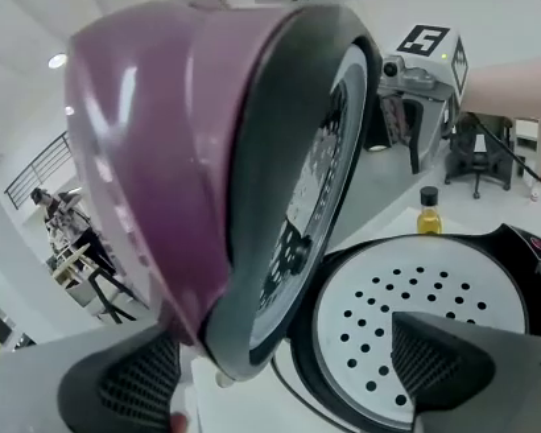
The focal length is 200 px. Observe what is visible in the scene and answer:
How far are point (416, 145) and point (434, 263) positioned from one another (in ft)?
0.620

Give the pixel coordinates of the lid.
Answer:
(164, 151)

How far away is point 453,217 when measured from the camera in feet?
4.123

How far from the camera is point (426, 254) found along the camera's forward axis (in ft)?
0.765

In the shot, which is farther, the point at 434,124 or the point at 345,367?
the point at 345,367

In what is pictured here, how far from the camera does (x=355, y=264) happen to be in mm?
264

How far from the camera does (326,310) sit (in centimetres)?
22.7

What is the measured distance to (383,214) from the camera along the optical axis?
1.336m

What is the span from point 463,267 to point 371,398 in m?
0.201

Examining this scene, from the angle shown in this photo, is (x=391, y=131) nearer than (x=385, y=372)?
No

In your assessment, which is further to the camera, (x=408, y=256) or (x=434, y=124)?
(x=408, y=256)

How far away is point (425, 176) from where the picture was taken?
1462 millimetres

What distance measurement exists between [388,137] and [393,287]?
0.210 meters

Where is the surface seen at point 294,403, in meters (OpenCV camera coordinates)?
(0.040, 0.341, 0.279)

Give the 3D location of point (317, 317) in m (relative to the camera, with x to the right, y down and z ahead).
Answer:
(0.054, 0.119, 0.213)

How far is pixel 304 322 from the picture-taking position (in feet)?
0.714

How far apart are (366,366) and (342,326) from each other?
60 millimetres

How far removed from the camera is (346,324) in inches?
9.06
